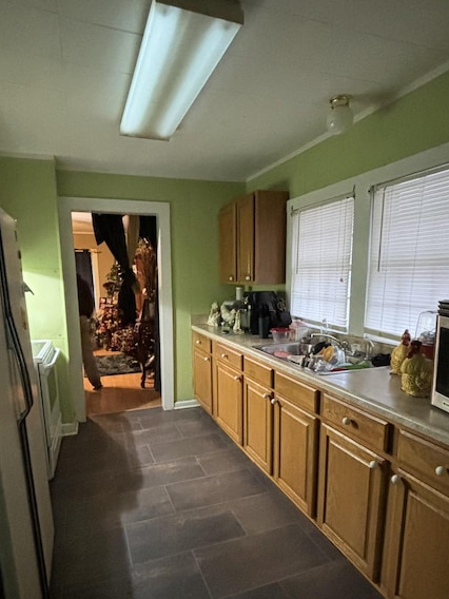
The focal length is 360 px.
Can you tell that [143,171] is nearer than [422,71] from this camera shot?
No

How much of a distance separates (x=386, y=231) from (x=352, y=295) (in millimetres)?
470

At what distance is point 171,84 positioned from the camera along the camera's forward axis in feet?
6.35

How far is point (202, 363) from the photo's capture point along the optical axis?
3545 mm

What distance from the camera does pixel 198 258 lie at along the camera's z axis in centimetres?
393

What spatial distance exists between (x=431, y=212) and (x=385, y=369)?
0.87m

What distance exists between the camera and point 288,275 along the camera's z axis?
3.33m

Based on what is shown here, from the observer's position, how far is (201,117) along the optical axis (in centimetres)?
249

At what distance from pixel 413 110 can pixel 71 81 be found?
1830mm

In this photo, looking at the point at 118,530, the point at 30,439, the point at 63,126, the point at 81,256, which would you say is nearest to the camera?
the point at 30,439

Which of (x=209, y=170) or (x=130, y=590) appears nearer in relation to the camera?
(x=130, y=590)

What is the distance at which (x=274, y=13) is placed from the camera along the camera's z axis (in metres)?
1.57

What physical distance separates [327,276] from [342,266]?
17 cm

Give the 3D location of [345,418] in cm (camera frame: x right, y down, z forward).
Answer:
(56, 56, 163)

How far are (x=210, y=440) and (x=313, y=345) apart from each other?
1.37 metres

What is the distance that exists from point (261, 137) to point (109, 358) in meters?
4.53

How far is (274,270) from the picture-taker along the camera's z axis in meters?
3.34

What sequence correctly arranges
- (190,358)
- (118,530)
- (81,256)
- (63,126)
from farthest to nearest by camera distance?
(81,256) > (190,358) > (63,126) > (118,530)

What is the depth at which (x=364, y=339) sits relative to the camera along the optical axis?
245 cm

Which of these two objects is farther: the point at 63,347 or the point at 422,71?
the point at 63,347

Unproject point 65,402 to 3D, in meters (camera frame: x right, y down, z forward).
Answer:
(-1.53, 1.01, 3.29)

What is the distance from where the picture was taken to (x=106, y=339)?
6425mm

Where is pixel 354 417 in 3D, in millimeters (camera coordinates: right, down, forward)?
(582, 538, 1574)
